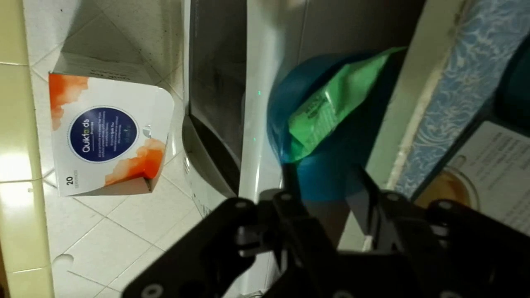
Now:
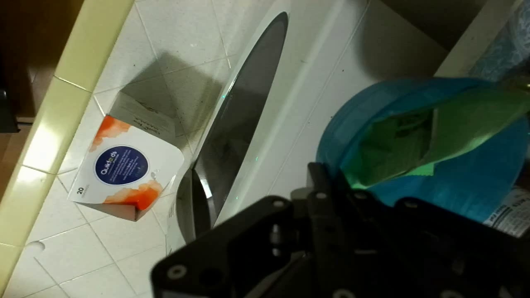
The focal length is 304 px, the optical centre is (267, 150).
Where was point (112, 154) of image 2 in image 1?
[85, 123]
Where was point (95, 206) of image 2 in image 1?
[98, 192]
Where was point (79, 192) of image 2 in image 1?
[69, 182]
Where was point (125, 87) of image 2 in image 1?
[65, 44]
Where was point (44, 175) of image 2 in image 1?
[30, 184]
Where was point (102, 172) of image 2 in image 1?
[85, 150]
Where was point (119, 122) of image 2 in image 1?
[71, 79]
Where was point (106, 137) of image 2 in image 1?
[65, 103]
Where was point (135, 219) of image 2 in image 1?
[150, 190]
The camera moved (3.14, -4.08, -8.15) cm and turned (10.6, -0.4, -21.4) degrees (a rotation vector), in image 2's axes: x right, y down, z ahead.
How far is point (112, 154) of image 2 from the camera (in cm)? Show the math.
Same point in image 1: (85, 123)
Lens distortion: small
Without the rotation = (85, 123) rotated by (-10.6, 0.4, 21.4) degrees = (103, 115)
Disparity in y = 115 − 154 = -39 px
Pixels from centre = 115 − 150 = -35 px
Depth = (focal length × move down − pixels from centre × move ahead) / disparity = (304 × (-4.08) − (-35) × (-8.15)) / (-39) = (-1240.32 − 285.25) / (-39) = -1525.57 / (-39) = 39.1 cm
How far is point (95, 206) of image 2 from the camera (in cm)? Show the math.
Same point in image 1: (98, 192)
Lens distortion: small
Without the rotation = (98, 192) rotated by (-10.6, 0.4, 21.4) degrees = (83, 183)
Disparity in y = 183 − 206 = -23 px
Pixels from centre = 183 − 150 = 33 px
Depth = (focal length × move down − pixels from centre × move ahead) / disparity = (304 × (-4.08) − 33 × (-8.15)) / (-23) = (-1240.32 − (-268.95)) / (-23) = -971.37 / (-23) = 42.2 cm
